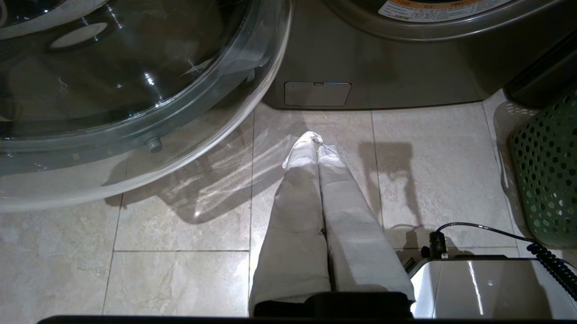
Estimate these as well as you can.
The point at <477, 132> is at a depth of 823 mm.
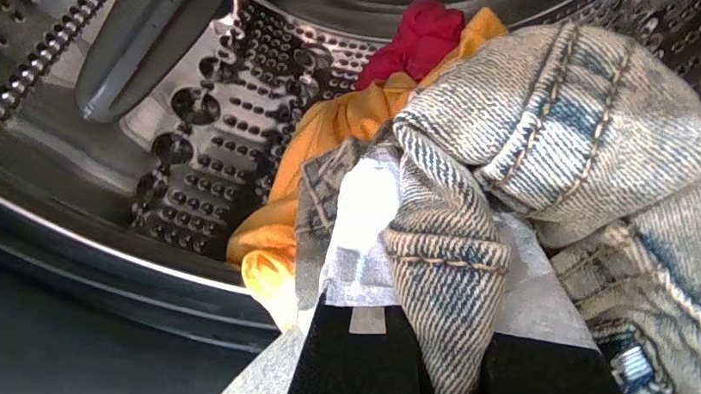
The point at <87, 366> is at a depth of 260 mm.
